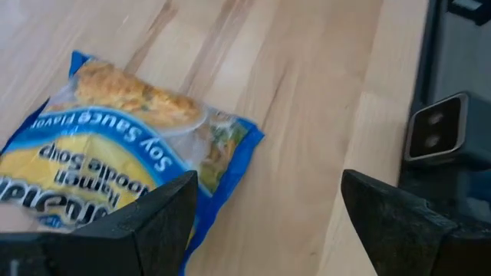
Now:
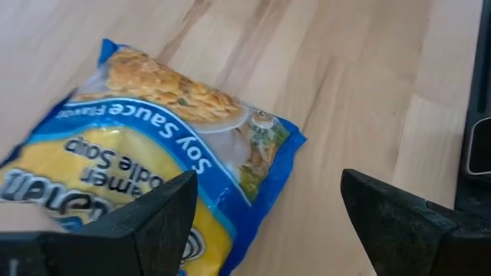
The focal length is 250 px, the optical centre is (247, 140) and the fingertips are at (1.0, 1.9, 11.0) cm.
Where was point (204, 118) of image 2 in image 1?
[165, 121]
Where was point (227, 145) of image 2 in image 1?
[187, 144]
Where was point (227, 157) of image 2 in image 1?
[187, 155]
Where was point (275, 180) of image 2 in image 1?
[234, 173]
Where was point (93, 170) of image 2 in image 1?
[65, 172]
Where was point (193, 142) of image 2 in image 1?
[155, 144]
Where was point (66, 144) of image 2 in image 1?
[40, 150]
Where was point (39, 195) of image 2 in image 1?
[18, 195]
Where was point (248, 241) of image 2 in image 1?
[208, 227]
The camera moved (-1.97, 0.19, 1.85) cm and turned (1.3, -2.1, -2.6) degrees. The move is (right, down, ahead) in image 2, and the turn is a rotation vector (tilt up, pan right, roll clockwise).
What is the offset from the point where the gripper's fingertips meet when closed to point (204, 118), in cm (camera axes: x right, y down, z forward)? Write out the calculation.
In image 1: (165, 121)
Lens distortion: small
With the camera's turn undone = (165, 121) rotated by (-1.3, 2.1, 2.6) degrees = (176, 123)
Parallax in x = 176 - 204 = -28 px
Pixels from centre = 176 - 247 = -71 px
Depth = (focal length * move right - pixels from centre * move ahead) / parallax = (250 * (-1.97) - (-71) * 1.85) / (-28) = (-492.5 - (-131.35)) / (-28) = -361.15 / (-28) = 12.9 cm
Right of the camera = (x - centre x) * depth / focal length = (204 - 247) * 12.9 / 250 = -2.2 cm
Down from the camera = (y - centre y) * depth / focal length = (118 - 140) * 12.9 / 250 = -1.1 cm
From the fingertips = (right, down, depth) - fingertips = (-2.2, -1.1, 12.9) - (1.0, 1.9, 11.0) = (-3.2, -3.0, 1.9) cm
Between the fingers? no
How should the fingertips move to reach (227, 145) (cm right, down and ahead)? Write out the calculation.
In image 1: (187, 144)
Lens distortion: small
With the camera's turn undone = (187, 144) rotated by (-1.3, 2.1, 2.6) degrees = (196, 147)
Parallax in x = 196 - 227 = -31 px
Pixels from centre = 196 - 247 = -51 px
Depth = (focal length * move right - pixels from centre * move ahead) / parallax = (250 * (-1.97) - (-51) * 1.85) / (-31) = (-492.5 - (-94.35)) / (-31) = -398.15 / (-31) = 12.8 cm
Right of the camera = (x - centre x) * depth / focal length = (227 - 247) * 12.8 / 250 = -1.0 cm
Down from the camera = (y - centre y) * depth / focal length = (145 - 140) * 12.8 / 250 = 0.3 cm
From the fingertips = (right, down, depth) - fingertips = (-1.0, 0.3, 12.8) - (1.0, 1.9, 11.0) = (-2.0, -1.6, 1.8) cm
Between the fingers? no
